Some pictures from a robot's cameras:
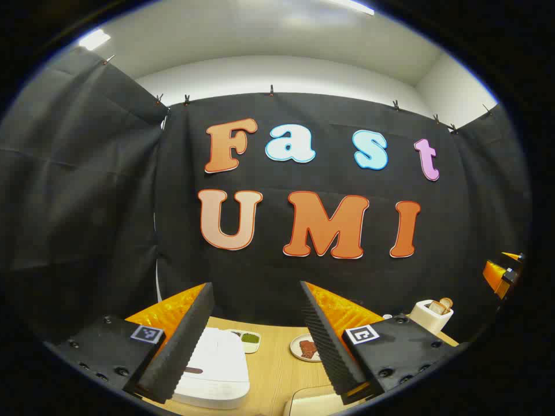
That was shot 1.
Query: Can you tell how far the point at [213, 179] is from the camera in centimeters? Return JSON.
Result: {"value_cm": 88.2}
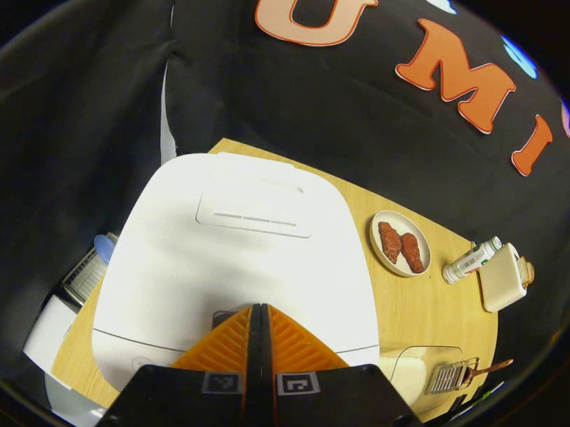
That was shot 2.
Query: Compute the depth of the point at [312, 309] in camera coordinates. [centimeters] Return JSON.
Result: {"value_cm": 17.1}
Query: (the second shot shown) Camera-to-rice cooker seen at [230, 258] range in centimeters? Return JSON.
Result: {"value_cm": 18.6}
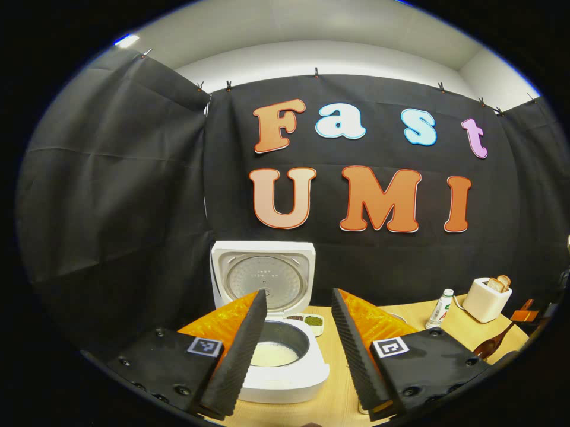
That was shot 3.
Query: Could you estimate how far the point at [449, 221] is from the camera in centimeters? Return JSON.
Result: {"value_cm": 64.1}
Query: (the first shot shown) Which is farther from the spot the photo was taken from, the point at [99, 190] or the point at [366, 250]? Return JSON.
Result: {"value": "point at [366, 250]"}
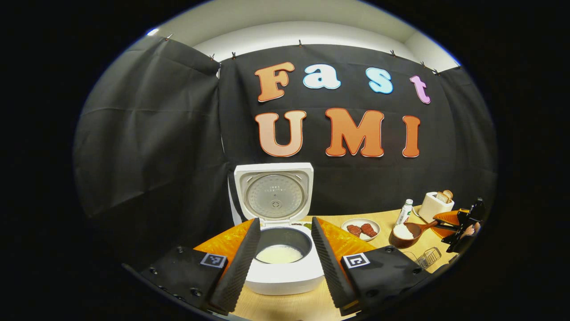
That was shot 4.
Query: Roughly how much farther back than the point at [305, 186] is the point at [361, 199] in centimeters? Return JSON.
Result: {"value_cm": 36.8}
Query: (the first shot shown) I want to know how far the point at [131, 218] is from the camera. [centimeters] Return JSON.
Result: {"value_cm": 70.5}
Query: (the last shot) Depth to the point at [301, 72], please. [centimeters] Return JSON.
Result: {"value_cm": 76.2}
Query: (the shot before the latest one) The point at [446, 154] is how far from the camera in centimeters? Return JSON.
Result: {"value_cm": 62.4}
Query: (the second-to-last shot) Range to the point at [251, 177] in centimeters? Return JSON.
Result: {"value_cm": 94.4}
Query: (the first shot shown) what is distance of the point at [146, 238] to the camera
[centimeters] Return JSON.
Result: {"value_cm": 80.9}
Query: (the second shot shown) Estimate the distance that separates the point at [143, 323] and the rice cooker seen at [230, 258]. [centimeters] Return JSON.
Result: {"value_cm": 9.7}
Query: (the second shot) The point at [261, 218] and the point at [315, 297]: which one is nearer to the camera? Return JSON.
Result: {"value": "point at [315, 297]"}
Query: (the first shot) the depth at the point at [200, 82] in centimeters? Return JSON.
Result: {"value_cm": 98.0}
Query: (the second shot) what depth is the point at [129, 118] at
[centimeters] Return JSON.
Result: {"value_cm": 55.8}
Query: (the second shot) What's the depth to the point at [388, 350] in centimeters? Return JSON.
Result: {"value_cm": 30.6}
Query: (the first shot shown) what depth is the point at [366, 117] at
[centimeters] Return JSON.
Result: {"value_cm": 82.0}
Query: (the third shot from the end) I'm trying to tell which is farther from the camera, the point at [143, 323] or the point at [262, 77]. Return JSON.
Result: {"value": "point at [262, 77]"}
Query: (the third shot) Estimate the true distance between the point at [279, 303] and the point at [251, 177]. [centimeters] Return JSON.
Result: {"value_cm": 70.1}
